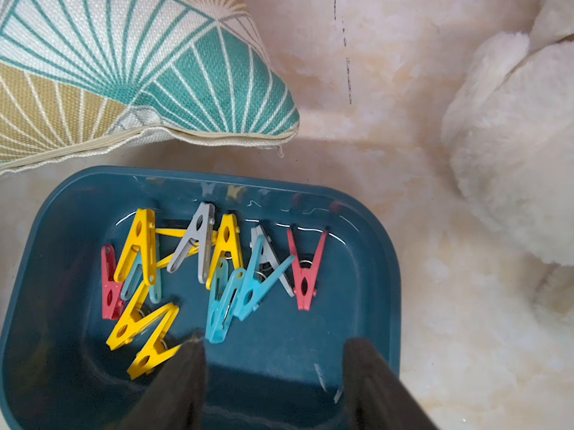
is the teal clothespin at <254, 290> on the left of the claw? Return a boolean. true
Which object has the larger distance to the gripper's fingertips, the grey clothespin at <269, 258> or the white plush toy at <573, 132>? the white plush toy
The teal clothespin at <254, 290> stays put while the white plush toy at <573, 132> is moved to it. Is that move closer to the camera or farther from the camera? farther
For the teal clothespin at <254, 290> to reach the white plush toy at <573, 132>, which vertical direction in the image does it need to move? up
